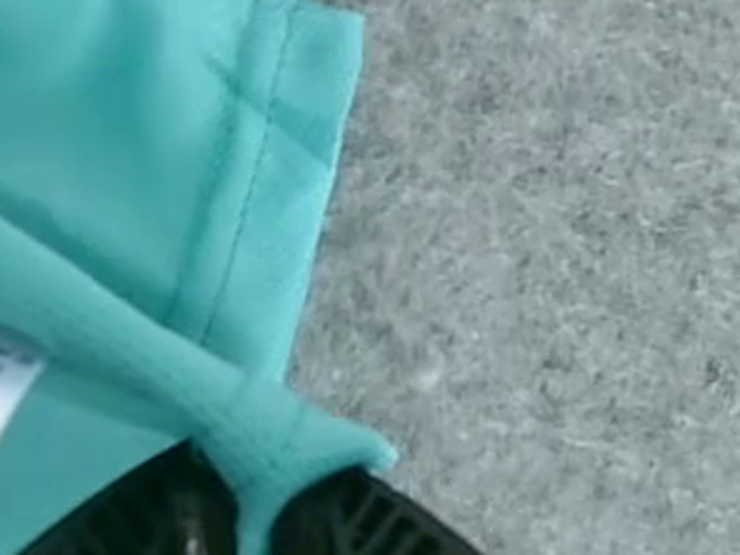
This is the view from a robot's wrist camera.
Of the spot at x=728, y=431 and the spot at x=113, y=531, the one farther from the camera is the spot at x=728, y=431.
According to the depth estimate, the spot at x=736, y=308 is 184 mm from the camera.
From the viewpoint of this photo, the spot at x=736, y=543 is 181 mm away.
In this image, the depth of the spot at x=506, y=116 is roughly 180 mm.
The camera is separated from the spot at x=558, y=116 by 182 mm.
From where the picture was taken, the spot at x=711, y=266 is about 184 mm away.
